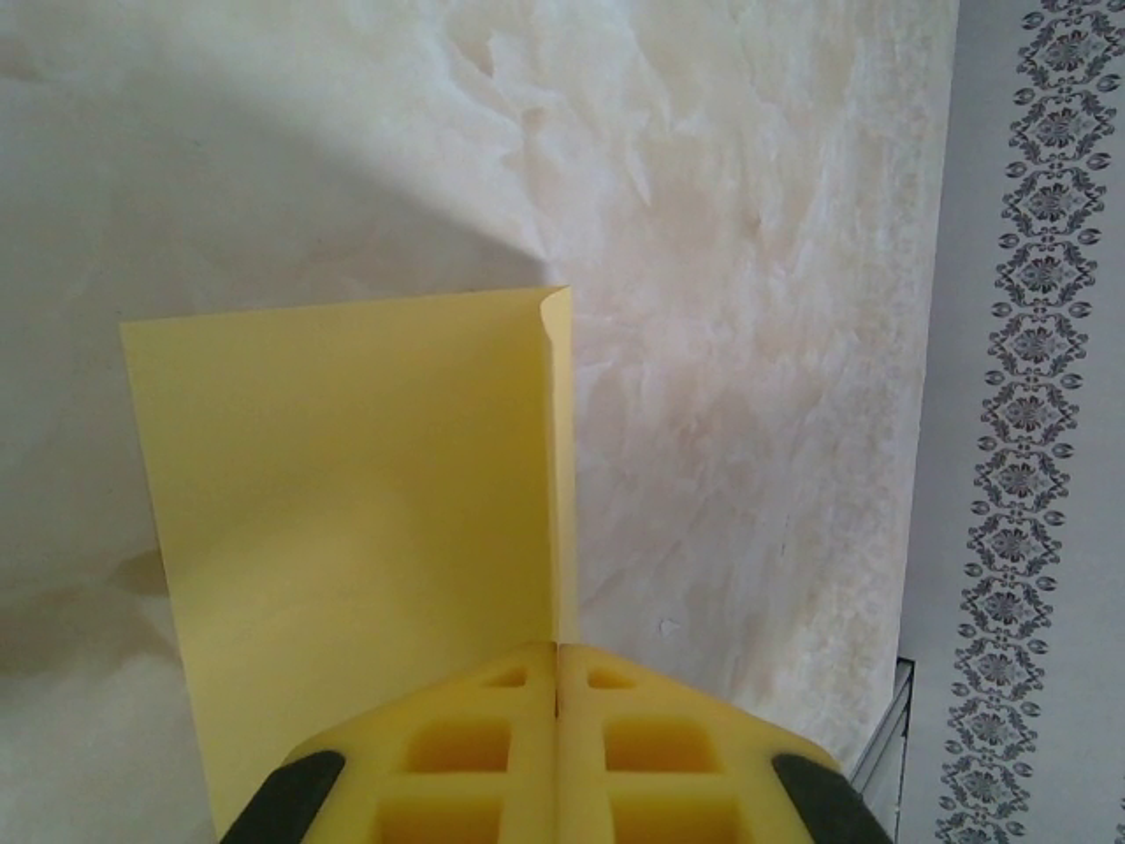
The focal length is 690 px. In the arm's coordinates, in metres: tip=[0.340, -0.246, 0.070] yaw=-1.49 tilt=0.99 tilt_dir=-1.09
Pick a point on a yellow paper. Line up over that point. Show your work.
Yellow paper: at (361, 465)
Going straight down, the gripper lands at: (319, 597)
Error right in the picture ≈ 0.010 m
Error up in the picture ≈ 0.023 m
Picture right, in the arm's axes = (cos(yaw), sin(yaw)) = (cos(-1.49), sin(-1.49)) = (0.081, -0.997)
Picture up, in the arm's axes = (-sin(yaw), cos(yaw)) = (0.997, 0.081)
Move = error right * picture right + error up * picture up = 0.010 * (0.081, -0.997) + 0.023 * (0.997, 0.081) = (0.024, -0.008) m
Target = tip + move = (0.340, -0.246) + (0.024, -0.008) = (0.364, -0.254) m
Length of the move = sqrt(0.024^2 + (-0.008)^2) = 0.025 m
Lined up to begin with (within 0.02 m)? 0.025 >= 0.02, so no
